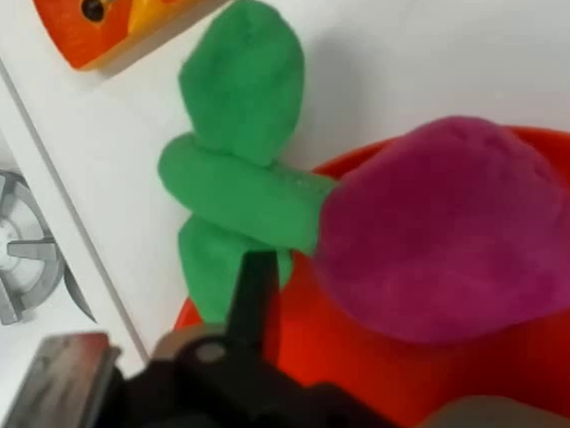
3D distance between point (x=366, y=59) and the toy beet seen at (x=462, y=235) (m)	0.066
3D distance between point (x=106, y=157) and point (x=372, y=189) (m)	0.095
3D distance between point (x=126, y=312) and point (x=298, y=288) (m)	0.062
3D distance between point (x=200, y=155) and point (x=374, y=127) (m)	0.053
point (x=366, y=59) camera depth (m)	0.200
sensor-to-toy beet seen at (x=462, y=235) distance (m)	0.156
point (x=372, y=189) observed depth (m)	0.165
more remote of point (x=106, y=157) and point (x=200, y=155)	point (x=106, y=157)
